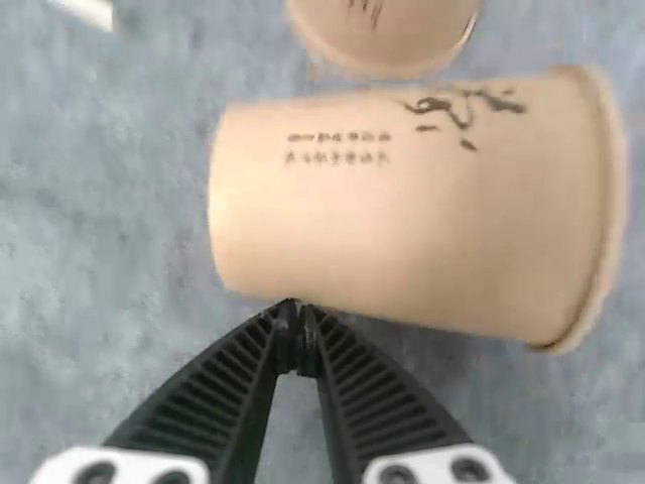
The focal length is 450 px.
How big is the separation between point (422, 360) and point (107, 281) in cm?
10.9

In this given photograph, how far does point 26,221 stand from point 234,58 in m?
0.093

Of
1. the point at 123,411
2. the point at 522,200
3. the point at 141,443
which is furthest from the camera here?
the point at 123,411

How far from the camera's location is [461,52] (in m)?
0.178

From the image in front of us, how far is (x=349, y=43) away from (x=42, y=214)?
0.392 feet

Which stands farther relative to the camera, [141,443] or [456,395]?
[456,395]

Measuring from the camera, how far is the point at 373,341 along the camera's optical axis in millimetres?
154

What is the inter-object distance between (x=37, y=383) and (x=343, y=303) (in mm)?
103

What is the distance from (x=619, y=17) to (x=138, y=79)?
0.636 ft

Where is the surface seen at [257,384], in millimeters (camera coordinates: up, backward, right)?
(-31, -99, -16)

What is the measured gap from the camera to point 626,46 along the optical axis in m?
0.184

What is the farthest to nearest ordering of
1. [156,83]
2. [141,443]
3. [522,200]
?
1. [156,83]
2. [522,200]
3. [141,443]

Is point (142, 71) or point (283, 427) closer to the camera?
point (283, 427)

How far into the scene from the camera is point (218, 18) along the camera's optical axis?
0.175 m

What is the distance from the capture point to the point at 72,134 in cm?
16.2

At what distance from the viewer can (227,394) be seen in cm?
9.5

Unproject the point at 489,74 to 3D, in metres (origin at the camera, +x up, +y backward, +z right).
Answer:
(0.066, -0.178, 0.062)

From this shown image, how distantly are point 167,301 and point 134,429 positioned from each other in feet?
0.238

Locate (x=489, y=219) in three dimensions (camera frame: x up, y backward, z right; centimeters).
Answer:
(0.5, -10.3, 3.6)

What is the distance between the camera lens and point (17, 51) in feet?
0.549

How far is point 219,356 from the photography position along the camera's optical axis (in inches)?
4.20

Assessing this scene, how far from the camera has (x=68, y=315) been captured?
0.490 ft

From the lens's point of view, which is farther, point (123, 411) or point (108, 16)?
point (108, 16)
